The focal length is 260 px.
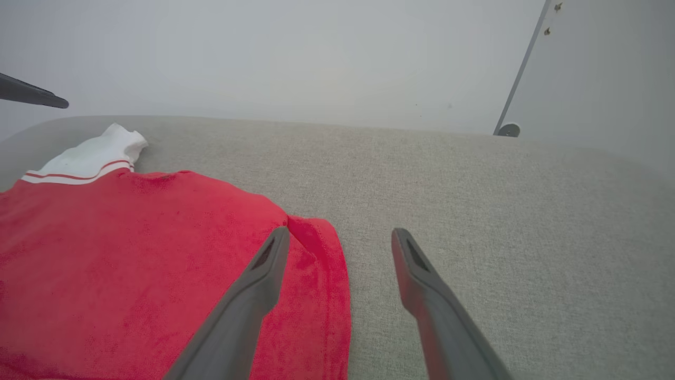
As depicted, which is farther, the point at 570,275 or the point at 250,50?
the point at 250,50

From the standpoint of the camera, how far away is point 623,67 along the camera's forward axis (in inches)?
16.66

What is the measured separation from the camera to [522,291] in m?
0.189

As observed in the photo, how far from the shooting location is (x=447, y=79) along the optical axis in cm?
48.3

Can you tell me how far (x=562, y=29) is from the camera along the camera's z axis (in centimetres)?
43.3

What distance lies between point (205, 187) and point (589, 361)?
33.1 centimetres

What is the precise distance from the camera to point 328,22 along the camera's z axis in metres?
0.455

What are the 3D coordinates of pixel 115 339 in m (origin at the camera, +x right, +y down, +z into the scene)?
(-0.157, 0.092, 0.177)

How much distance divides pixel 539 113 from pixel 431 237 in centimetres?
52.3

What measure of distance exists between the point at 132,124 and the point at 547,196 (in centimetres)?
57.5

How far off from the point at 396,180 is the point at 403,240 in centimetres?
18.5

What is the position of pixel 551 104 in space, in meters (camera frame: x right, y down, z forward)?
(0.442, -0.217, 0.522)

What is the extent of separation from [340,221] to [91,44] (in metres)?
0.678

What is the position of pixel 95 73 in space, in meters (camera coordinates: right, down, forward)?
(-0.533, -0.301, 0.548)

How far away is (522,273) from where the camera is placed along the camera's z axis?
0.198m

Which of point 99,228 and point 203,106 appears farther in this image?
point 203,106

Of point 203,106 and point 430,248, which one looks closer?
point 430,248

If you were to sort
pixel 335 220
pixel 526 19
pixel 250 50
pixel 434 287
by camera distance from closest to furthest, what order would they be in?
pixel 434 287 → pixel 335 220 → pixel 526 19 → pixel 250 50

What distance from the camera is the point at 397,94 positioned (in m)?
0.520

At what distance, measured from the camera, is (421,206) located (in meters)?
0.248

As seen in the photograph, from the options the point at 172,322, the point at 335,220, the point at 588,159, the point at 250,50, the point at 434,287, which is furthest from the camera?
the point at 250,50

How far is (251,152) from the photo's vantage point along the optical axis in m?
0.322

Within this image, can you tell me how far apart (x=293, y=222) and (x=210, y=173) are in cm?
14.3
